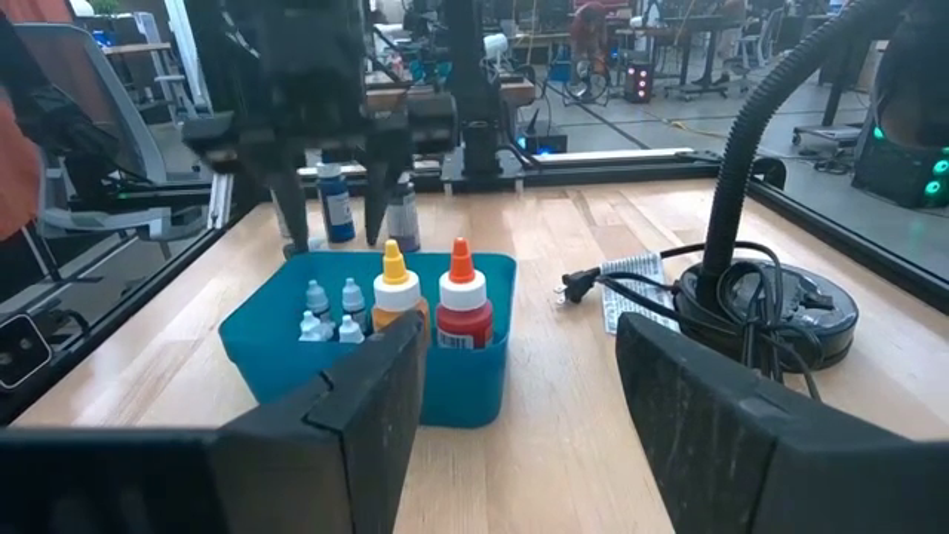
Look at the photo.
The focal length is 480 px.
The range from the camera to the red-capped bottle located at x=463, y=312 is 272mm.
The Euclidean distance from the gripper fingertips to the teal tray located at x=278, y=362 is 221mm.
The TCP must translate sideways to align with the red-capped bottle located at x=463, y=312, by 19mm to the left.
